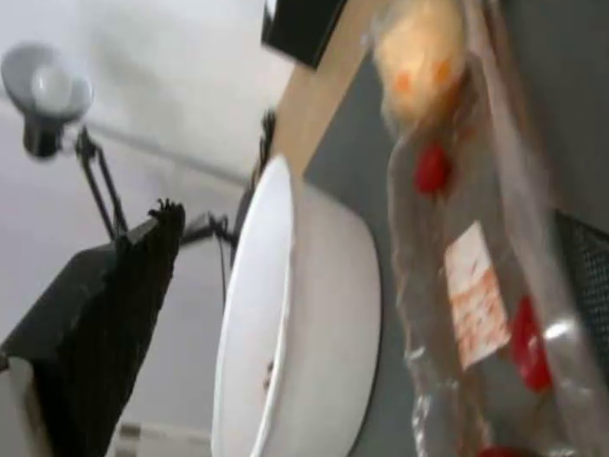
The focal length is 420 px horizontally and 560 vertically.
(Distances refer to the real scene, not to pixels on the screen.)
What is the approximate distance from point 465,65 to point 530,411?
0.173 metres

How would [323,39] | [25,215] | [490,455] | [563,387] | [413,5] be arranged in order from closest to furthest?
[563,387]
[490,455]
[413,5]
[323,39]
[25,215]

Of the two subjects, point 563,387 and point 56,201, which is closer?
point 563,387

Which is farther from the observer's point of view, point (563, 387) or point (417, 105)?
point (417, 105)

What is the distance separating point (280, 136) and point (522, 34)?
59.5 centimetres

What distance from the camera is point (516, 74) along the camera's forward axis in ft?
0.818

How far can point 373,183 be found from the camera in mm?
403

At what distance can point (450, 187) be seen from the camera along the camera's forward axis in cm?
28.3

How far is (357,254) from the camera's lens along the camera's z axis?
1.140ft

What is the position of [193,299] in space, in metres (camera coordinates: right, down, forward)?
(-0.323, 0.153, 1.251)

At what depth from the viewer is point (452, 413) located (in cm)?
22.1

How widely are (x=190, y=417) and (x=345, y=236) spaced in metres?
0.872

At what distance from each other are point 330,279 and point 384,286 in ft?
0.187

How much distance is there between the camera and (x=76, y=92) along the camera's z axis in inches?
28.74

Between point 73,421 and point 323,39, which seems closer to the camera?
point 73,421

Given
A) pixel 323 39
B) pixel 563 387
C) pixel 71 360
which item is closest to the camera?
pixel 71 360

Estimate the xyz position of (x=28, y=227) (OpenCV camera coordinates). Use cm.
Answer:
(-59.7, -0.3, 94.2)

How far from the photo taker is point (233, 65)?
83.5 cm

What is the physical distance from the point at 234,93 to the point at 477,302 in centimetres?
73.7

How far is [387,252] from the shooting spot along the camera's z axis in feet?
1.161

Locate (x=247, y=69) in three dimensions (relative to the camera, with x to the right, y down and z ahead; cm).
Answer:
(-11.2, -23.9, 84.4)

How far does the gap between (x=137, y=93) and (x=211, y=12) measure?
0.238m

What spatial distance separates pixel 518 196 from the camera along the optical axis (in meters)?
0.198
